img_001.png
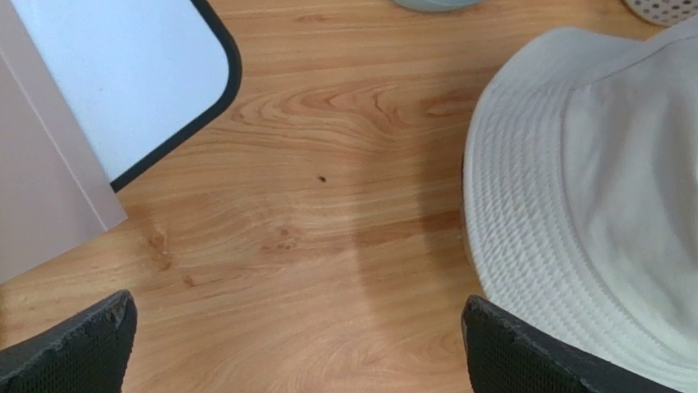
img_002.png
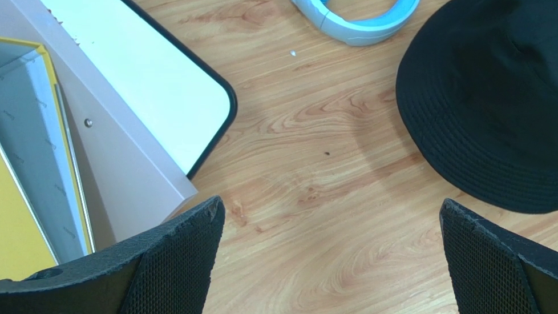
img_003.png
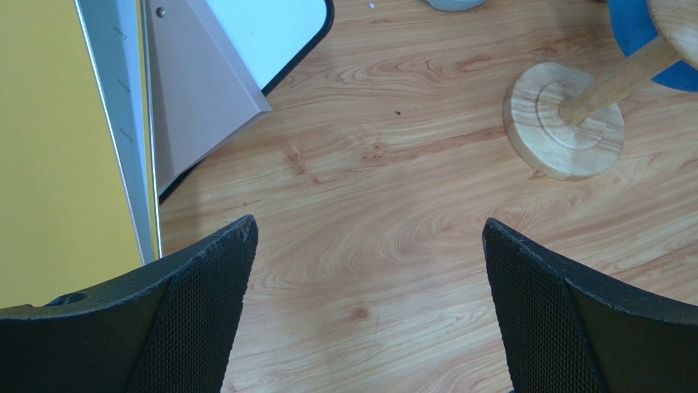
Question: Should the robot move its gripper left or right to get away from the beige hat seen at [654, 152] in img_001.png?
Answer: Left

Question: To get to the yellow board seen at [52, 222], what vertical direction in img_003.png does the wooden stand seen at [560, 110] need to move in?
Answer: Down

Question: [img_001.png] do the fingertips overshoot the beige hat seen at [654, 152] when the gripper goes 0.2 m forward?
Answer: Yes

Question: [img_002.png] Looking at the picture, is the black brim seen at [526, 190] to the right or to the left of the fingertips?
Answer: Right

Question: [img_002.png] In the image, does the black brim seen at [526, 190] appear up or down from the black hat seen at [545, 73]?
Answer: Down

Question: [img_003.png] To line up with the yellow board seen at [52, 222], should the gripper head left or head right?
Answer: Left

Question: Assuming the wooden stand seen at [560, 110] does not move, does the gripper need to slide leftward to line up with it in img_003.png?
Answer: No

